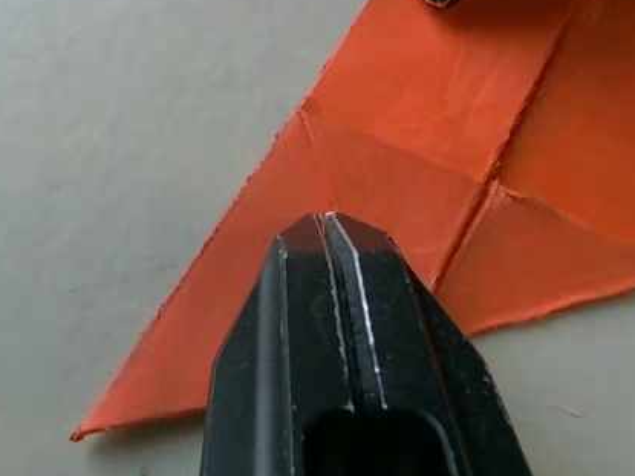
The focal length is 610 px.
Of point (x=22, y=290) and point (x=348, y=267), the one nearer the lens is point (x=348, y=267).
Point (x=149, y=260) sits 4.2 inches from the camera.
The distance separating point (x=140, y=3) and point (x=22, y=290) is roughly 2.7 inches.
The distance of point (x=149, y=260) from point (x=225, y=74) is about 1.7 inches.
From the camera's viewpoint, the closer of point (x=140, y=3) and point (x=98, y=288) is point (x=98, y=288).
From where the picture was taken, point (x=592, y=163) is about 4.5 inches away.
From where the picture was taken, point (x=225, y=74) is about 4.8 inches away.
